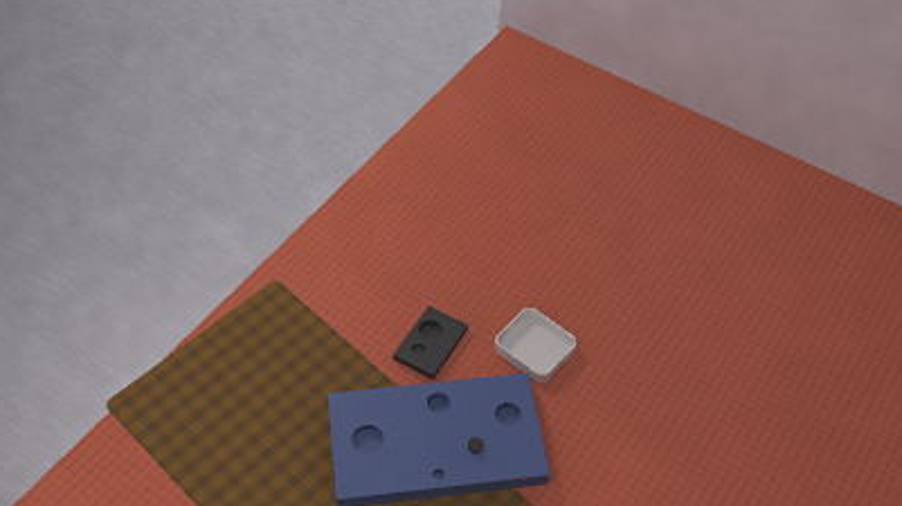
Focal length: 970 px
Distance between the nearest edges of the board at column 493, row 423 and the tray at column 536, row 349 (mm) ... 8 mm
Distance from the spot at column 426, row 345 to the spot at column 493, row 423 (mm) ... 115 mm
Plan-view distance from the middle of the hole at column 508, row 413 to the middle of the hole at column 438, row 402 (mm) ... 67 mm
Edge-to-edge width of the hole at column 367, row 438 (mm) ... 30 mm
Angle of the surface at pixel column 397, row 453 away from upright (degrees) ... 89°
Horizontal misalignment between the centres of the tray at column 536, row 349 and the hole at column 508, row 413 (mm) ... 93 mm
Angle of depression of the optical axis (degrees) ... 51°
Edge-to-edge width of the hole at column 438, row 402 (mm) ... 22 mm
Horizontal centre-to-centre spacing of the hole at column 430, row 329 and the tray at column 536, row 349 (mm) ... 107 mm
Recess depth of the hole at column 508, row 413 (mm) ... 9 mm
